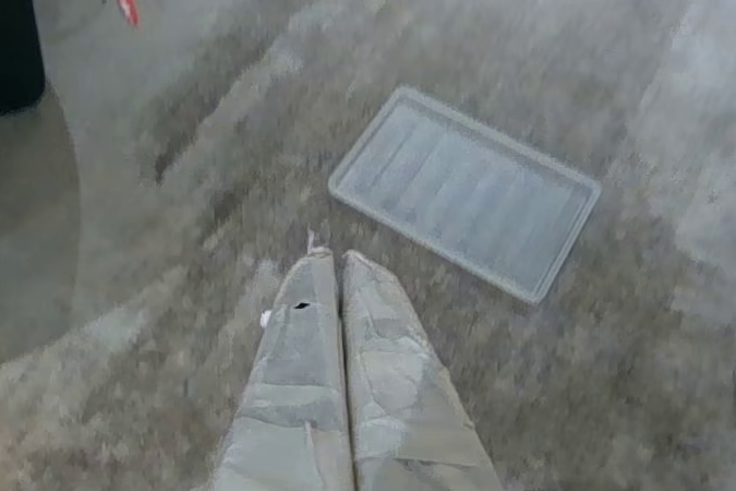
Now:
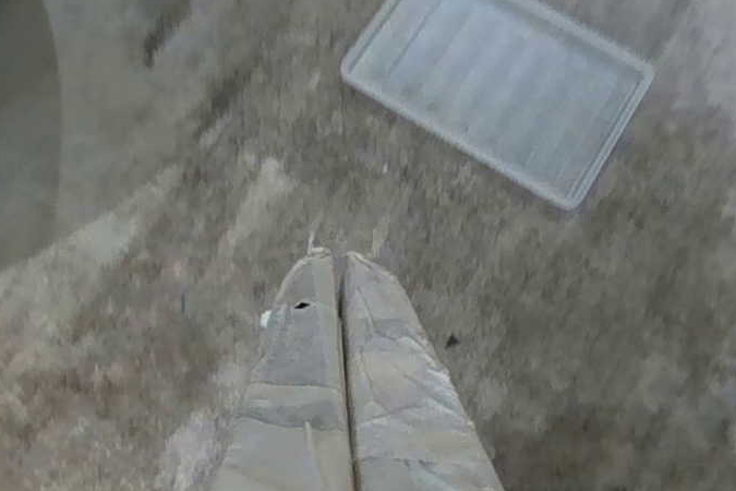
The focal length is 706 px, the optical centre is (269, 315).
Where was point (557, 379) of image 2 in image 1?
[533, 457]
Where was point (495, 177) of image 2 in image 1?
[467, 276]
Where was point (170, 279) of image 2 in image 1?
[174, 366]
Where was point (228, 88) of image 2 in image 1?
[229, 201]
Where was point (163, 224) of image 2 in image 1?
[168, 317]
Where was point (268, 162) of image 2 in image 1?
[264, 263]
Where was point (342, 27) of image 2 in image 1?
[329, 151]
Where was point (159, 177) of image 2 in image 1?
[166, 276]
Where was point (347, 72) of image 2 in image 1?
[333, 187]
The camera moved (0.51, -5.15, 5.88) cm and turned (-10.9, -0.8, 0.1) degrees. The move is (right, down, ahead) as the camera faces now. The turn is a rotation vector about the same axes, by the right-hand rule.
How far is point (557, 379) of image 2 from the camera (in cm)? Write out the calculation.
In image 1: (533, 457)
Lens distortion: small
Corrected for the turn = (533, 457) rotated by (10.9, 0.8, -0.1) degrees = (539, 321)
Disparity in y = 321 − 379 = -58 px
Pixels from centre = 321 − 315 = 6 px
Depth = (focal length × move down − pixels from centre × move ahead) / disparity = (706 × (-5.15) − 6 × 5.88) / (-58) = (-3635.9 − 35.28) / (-58) = -3671.18 / (-58) = 63.3 cm
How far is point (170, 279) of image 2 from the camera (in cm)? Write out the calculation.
In image 1: (174, 366)
Lens distortion: small
Corrected for the turn = (174, 366) rotated by (10.9, 0.8, -0.1) degrees = (184, 231)
Disparity in y = 231 − 279 = -48 px
Pixels from centre = 231 − 315 = -84 px
Depth = (focal length × move down − pixels from centre × move ahead) / disparity = (706 × (-5.15) − (-84) × 5.88) / (-48) = (-3635.9 − (-493.92)) / (-48) = -3141.98 / (-48) = 65.5 cm
